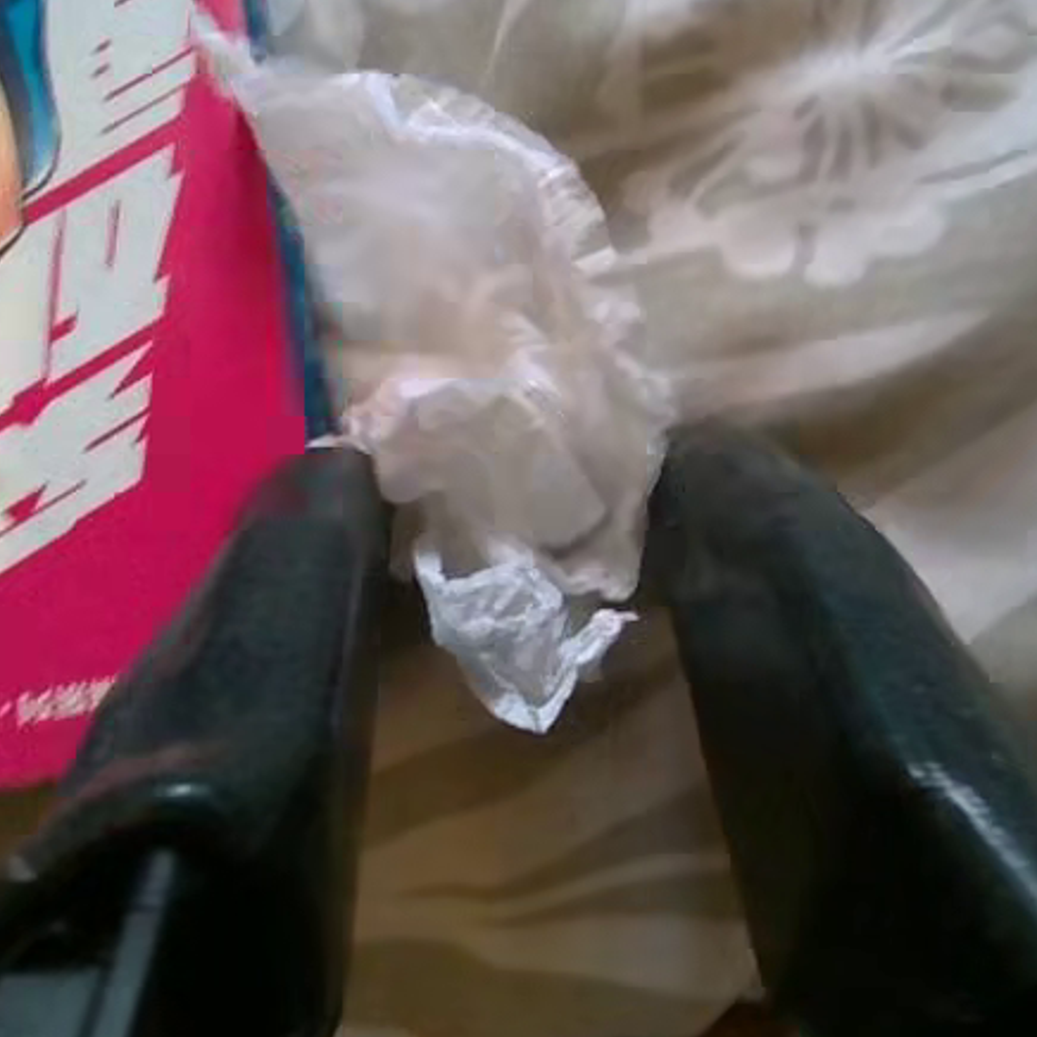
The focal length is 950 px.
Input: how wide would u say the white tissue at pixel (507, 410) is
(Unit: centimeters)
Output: 3.4 centimeters
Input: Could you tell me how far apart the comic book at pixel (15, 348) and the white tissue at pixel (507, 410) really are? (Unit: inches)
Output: 2.2 inches
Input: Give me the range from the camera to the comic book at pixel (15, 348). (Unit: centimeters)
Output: 10.8 centimeters
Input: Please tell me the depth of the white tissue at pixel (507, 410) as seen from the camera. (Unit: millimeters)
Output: 103 millimeters
